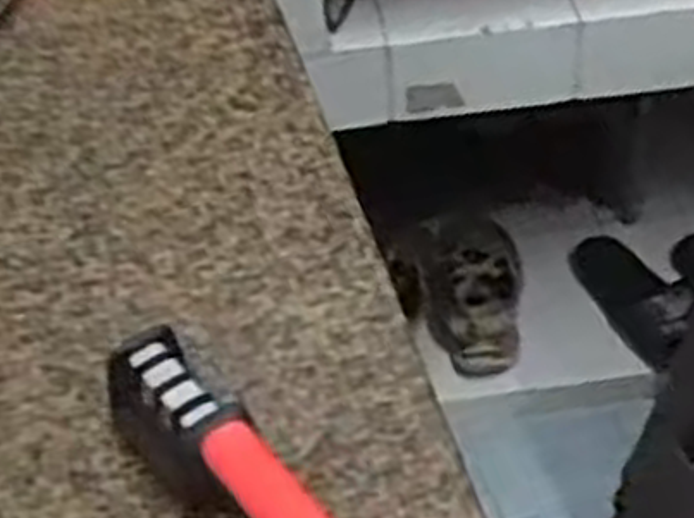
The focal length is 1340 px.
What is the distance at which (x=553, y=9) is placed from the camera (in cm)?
137.7

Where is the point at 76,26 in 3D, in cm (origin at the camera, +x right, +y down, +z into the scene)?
(-21.8, -18.7, 106.7)

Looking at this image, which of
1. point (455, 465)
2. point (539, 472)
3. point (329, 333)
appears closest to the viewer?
point (455, 465)

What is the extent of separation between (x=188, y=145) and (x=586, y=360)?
39.95 inches

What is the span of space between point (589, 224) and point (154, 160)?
3.796 ft

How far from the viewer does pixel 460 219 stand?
1.91 m

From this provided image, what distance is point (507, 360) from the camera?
181.3 cm

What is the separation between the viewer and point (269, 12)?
1.06m

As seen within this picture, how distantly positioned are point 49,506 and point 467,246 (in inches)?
47.75

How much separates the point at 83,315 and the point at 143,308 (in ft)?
0.12

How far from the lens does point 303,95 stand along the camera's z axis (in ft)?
3.18

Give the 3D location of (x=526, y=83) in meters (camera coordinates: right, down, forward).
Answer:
(0.193, -0.189, 1.434)

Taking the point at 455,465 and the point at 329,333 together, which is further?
the point at 329,333

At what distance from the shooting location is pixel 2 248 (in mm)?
879

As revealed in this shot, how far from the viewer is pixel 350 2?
1.34 m

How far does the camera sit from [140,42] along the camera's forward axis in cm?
104.1

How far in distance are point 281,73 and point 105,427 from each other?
0.34 meters

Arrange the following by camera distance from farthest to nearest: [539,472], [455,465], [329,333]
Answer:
[539,472] → [329,333] → [455,465]

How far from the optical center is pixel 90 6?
1087mm

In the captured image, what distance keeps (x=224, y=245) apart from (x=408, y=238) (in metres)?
1.03

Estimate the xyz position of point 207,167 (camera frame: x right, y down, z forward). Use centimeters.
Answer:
(-9.6, -6.3, 91.2)

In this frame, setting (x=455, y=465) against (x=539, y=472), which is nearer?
(x=455, y=465)
